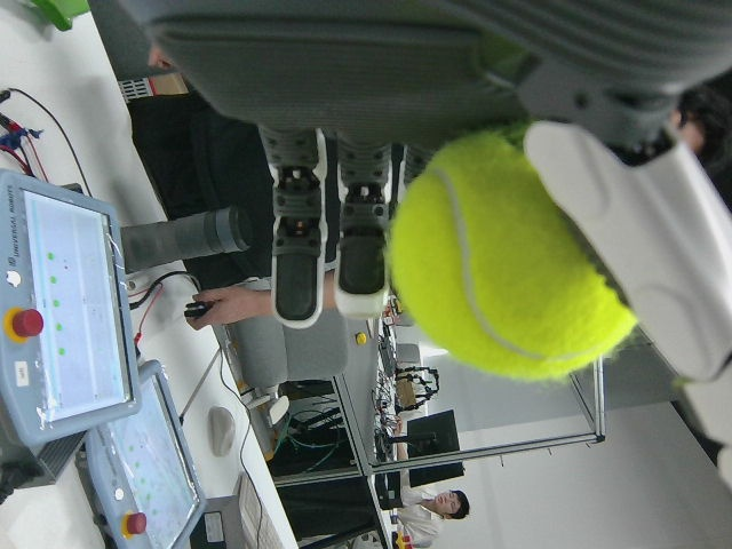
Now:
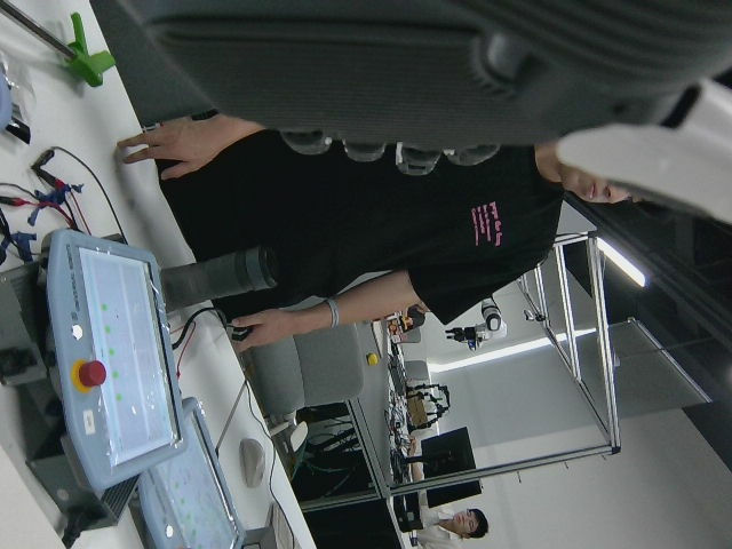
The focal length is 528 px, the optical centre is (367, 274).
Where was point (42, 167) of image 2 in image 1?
out of view
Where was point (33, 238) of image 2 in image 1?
out of view
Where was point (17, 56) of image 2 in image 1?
out of view
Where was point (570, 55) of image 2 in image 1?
on the gripper
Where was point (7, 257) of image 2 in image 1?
out of view
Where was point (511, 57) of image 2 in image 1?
on the gripper
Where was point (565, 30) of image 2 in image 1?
on the gripper
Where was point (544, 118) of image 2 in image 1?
on the gripper
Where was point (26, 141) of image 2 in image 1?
out of view
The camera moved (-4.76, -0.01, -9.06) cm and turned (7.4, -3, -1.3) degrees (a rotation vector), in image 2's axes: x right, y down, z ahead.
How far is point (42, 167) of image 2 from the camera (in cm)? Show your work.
Match in image 1: out of view, so can't triangulate
Depth: about 70.6 cm
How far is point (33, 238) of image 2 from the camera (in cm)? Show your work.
Match in image 1: out of view, so can't triangulate
Depth: about 64.8 cm
